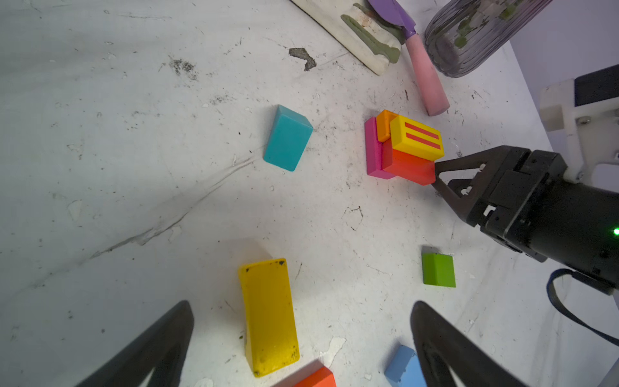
**Question:** In the wrist camera's image, what's the vertical gap between the orange block at [384, 126] and the gripper's pointing direction?
**Answer:** 4.3 centimetres up

**Question:** Point to the magenta block, then give the depth in centimetres.
**Answer:** [373, 151], 22.9 centimetres

**Question:** Where in the image do you see a red block, and how far from the camera (in centimetres)?
**Answer:** [408, 168], 21.9 centimetres

